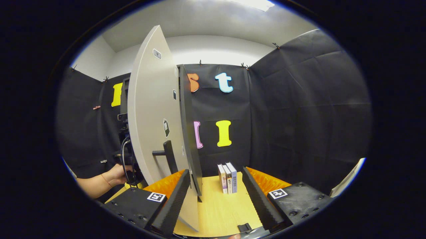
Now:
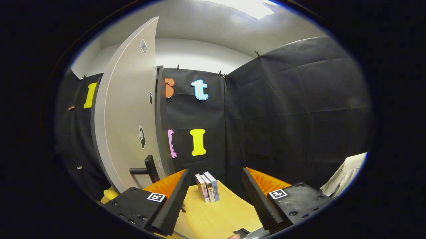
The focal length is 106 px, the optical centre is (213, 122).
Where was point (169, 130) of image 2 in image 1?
[195, 122]
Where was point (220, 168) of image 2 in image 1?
[244, 159]
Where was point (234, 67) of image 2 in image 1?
[256, 59]
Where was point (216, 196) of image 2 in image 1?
[234, 187]
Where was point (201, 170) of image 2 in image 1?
[225, 160]
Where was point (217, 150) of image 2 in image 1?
[242, 141]
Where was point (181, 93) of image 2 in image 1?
[205, 86]
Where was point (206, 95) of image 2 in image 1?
[231, 88]
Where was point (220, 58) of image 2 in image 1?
[241, 51]
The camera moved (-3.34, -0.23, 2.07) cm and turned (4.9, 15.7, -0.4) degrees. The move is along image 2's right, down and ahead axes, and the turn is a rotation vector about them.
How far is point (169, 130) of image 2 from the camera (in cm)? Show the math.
In image 1: (195, 122)
Lens distortion: small
With the camera's turn undone = (195, 122) rotated by (-4.9, -15.7, 0.4) degrees = (163, 131)
Shift in x = 163 − 169 = -6 px, too small to triangulate
Depth by eye ≈ 91.7 cm
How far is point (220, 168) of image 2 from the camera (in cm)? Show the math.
In image 1: (244, 159)
Lens distortion: too large to triangulate
Depth by eye ≈ 111.8 cm
